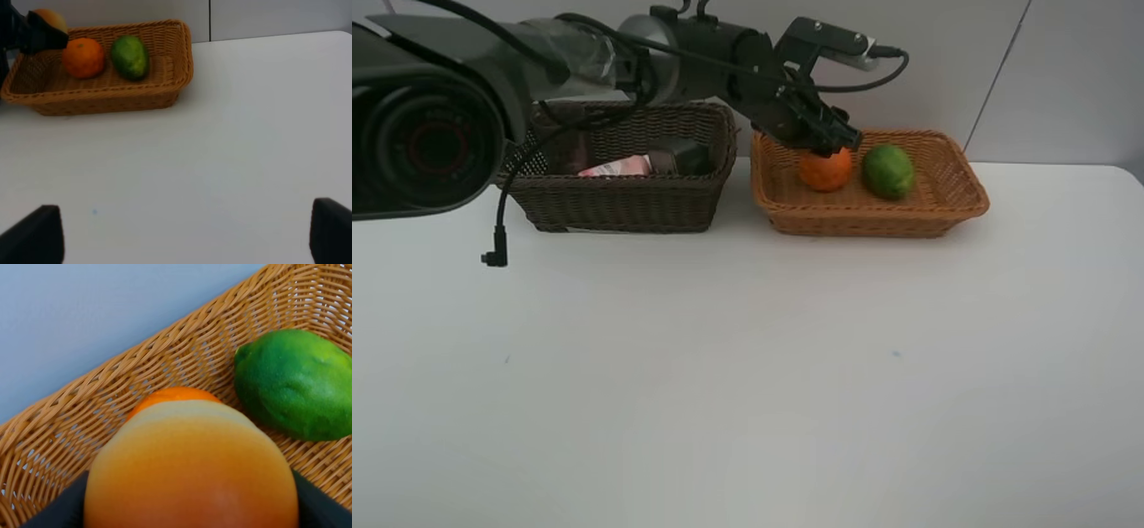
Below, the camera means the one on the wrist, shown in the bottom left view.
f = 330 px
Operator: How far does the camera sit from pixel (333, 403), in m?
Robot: about 0.173 metres
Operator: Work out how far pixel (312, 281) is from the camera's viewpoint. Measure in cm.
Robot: about 24.4 centimetres
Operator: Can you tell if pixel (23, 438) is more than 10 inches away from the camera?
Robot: no
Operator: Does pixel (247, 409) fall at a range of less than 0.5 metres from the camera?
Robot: yes
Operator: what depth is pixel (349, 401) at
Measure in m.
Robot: about 0.172 metres
